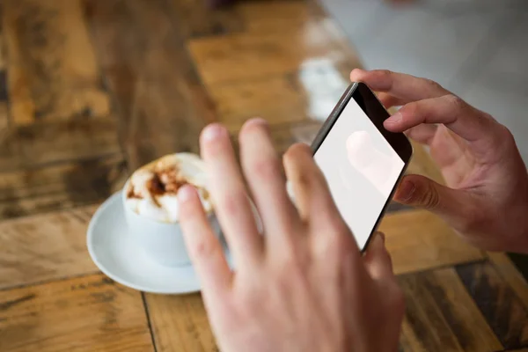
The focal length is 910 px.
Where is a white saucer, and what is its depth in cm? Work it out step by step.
Pixel: (132, 257)
Endpoints: (90, 223), (188, 292)
Span in the image = √((188 − 90)² + (292 − 223)²) = 120 px
Actual span ≈ 10.4 cm
Depth = focal length × actual span ÷ span in the image = 910 × 10.4 ÷ 120 = 78.9 cm
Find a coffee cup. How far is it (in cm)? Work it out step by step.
Pixel: (164, 206)
Endpoints: (154, 260), (174, 154)
Span in the image = √((174 − 154)² + (260 − 154)²) = 108 px
Actual span ≈ 9.1 cm
Depth = focal length × actual span ÷ span in the image = 910 × 9.1 ÷ 108 = 76.7 cm
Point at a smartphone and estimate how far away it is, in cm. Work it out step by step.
Pixel: (361, 160)
Endpoints: (355, 83), (366, 246)
Span in the image = √((366 − 355)² + (246 − 83)²) = 163 px
Actual span ≈ 13.0 cm
Depth = focal length × actual span ÷ span in the image = 910 × 13.0 ÷ 163 = 72.6 cm
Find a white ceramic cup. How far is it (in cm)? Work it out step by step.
Pixel: (160, 236)
Endpoints: (125, 217), (219, 235)
Span in the image = √((219 − 125)² + (235 − 217)²) = 96 px
Actual span ≈ 8.1 cm
Depth = focal length × actual span ÷ span in the image = 910 × 8.1 ÷ 96 = 76.8 cm
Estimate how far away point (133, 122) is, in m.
0.97
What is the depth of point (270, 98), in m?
1.02
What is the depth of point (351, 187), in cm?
72.8
